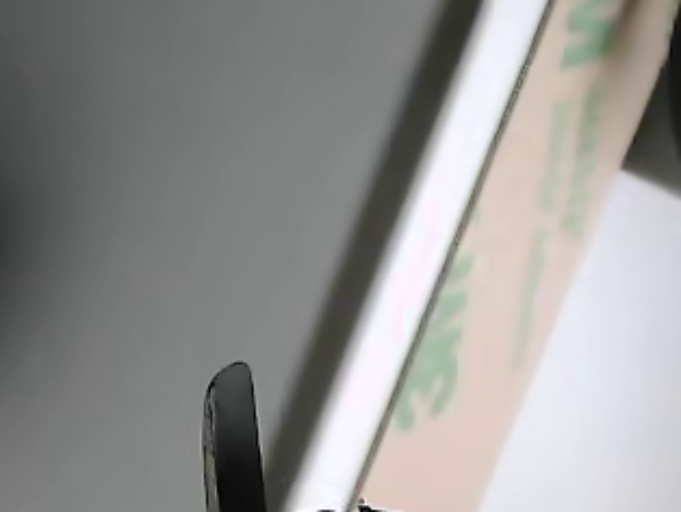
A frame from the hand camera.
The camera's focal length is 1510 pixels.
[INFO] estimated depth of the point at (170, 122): 5.8 inches
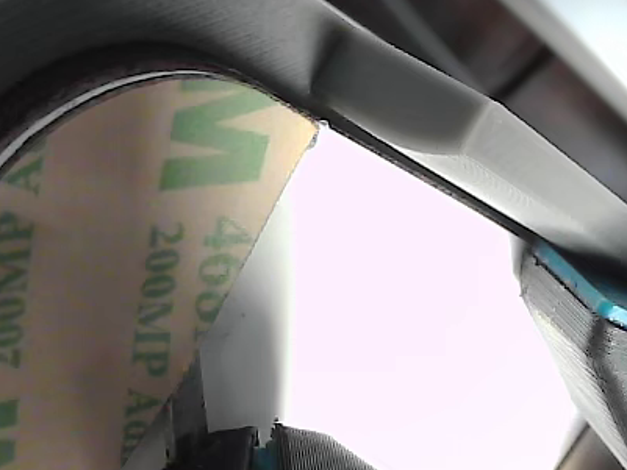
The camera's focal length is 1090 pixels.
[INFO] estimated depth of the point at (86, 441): 4.5 inches
